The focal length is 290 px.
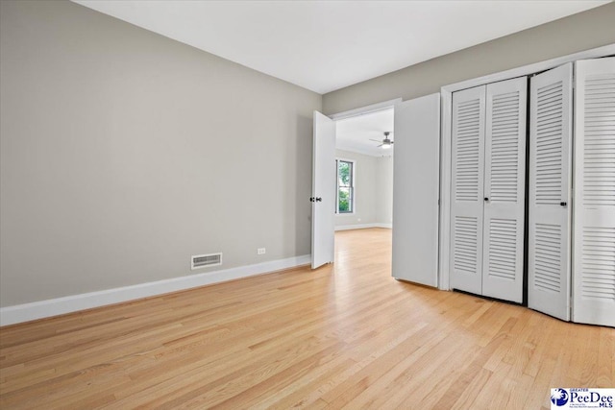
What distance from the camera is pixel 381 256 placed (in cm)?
524

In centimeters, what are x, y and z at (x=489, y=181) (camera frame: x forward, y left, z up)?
(298, -187, 24)

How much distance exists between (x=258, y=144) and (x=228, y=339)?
2.59 metres

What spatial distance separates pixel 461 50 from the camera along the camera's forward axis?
3.25m

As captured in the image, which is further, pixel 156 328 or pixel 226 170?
pixel 226 170

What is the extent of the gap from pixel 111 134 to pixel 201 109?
0.99m

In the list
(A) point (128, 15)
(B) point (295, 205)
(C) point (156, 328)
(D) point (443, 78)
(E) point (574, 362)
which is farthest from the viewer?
(B) point (295, 205)

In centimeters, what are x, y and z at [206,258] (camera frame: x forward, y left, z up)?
(347, 121, -64)

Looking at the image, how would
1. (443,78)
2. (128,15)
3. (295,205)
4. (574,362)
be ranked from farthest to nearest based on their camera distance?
(295,205), (443,78), (128,15), (574,362)

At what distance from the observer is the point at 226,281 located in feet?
11.8

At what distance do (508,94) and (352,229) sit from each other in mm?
7352

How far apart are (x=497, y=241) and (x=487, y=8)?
7.11 ft

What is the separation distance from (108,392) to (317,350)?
3.93 ft

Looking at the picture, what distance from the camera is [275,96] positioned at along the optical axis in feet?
13.6

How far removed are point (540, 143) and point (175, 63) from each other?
149 inches

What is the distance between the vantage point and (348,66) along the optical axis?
3709 millimetres

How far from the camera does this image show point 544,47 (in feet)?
9.02

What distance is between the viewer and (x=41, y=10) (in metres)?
2.43

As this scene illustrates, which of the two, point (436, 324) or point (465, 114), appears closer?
point (436, 324)

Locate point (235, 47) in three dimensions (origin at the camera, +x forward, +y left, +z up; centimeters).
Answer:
(330, 82, 179)

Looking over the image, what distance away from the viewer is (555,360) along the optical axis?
1.85 metres

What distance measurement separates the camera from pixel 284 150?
14.1 feet

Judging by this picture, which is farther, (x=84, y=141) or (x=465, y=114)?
(x=465, y=114)
